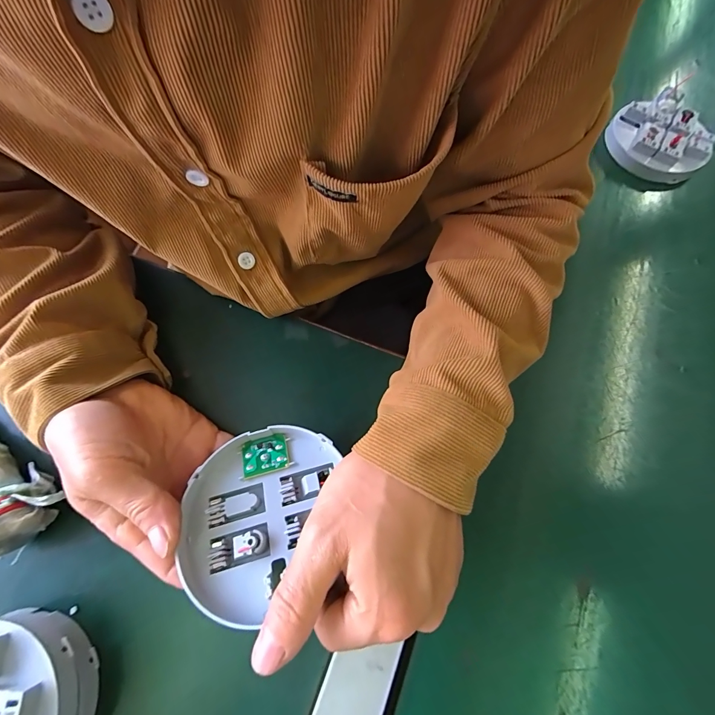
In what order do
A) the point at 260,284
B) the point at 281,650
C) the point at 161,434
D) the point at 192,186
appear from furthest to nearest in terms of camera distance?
the point at 260,284
the point at 161,434
the point at 192,186
the point at 281,650

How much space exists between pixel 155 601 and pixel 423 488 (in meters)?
0.214

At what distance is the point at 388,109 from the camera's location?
177 millimetres

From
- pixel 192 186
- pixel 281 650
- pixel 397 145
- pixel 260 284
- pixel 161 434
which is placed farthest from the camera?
pixel 260 284

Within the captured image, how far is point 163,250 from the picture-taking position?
251 mm

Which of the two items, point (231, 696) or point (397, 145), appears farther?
point (231, 696)

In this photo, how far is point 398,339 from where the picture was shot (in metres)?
0.318

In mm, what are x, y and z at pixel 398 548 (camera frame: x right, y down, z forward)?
(20, 92, 167)

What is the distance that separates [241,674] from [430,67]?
360mm

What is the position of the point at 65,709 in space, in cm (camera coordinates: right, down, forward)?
(-15.9, 19.2, 19.5)

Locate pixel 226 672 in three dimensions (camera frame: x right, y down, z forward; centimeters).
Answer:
(-8.4, 20.5, 22.8)

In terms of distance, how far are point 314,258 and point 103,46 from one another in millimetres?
159

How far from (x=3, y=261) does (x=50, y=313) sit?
62mm

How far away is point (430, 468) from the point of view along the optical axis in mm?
180

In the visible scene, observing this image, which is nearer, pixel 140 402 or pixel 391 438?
pixel 391 438

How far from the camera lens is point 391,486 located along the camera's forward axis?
177 millimetres

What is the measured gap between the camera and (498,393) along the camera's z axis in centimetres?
19.4

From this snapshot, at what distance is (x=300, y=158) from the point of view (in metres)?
0.179

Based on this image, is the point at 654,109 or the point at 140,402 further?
the point at 654,109

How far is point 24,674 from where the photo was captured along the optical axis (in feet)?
0.646

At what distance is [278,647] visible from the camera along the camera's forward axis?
0.160 m

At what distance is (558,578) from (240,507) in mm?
804

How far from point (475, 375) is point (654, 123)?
395 millimetres
